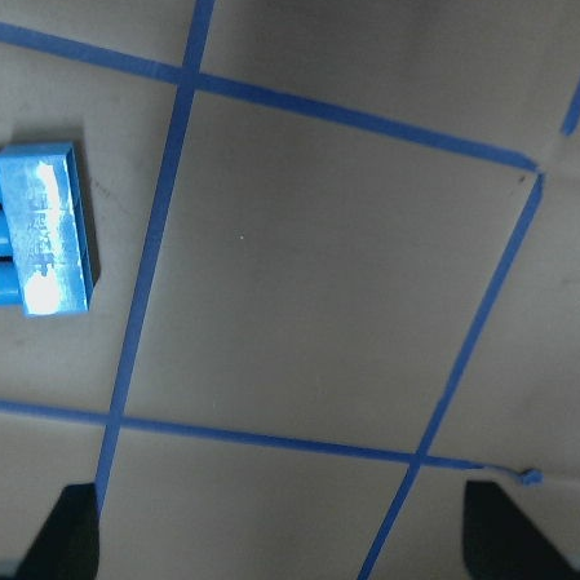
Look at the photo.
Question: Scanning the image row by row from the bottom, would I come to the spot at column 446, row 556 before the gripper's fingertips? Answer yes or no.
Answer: Yes.

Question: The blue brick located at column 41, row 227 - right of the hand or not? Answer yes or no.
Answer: No.

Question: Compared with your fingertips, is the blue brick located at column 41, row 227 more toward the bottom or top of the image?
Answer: Top.

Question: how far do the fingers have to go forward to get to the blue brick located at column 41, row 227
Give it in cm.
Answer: 17.5 centimeters.

